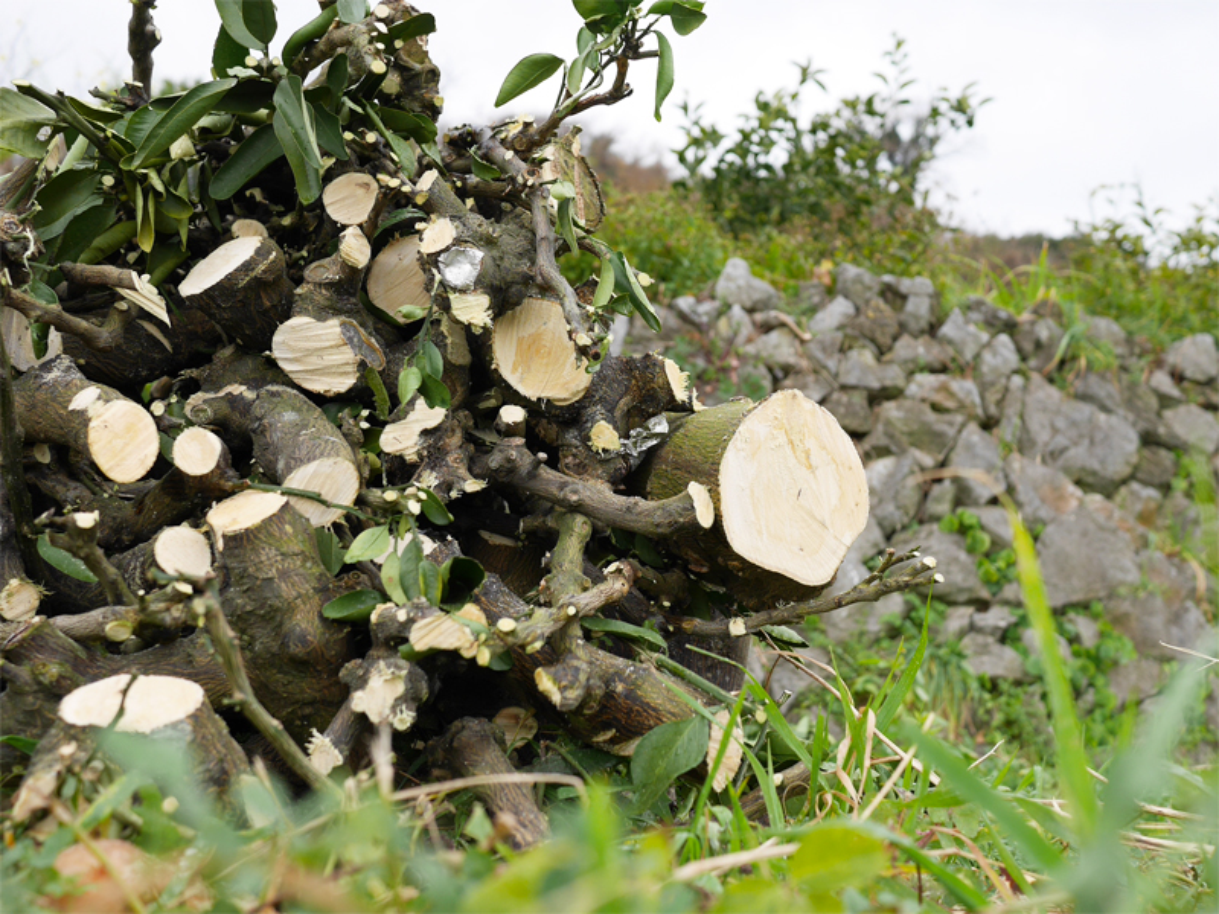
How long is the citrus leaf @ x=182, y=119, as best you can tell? Somewhere around 10.0 centimetres.
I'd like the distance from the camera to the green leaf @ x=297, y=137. Around 82.0 centimetres.
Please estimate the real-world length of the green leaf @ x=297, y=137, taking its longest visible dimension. close to 9.6 centimetres
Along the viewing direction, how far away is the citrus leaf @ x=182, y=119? Maybe 82.5 centimetres.
